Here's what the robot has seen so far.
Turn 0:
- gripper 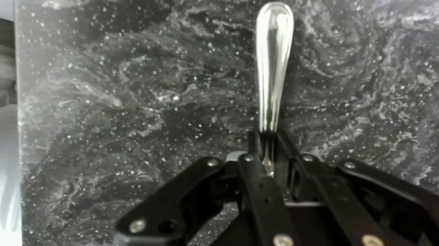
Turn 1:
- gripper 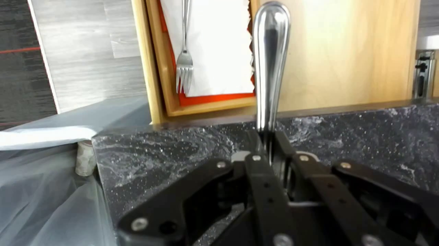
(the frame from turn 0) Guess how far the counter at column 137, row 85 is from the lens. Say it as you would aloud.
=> Sixteen centimetres
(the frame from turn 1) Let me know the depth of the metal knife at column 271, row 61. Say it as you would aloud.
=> Sixteen centimetres
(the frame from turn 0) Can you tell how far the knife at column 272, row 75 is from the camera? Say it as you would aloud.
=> Sixteen centimetres
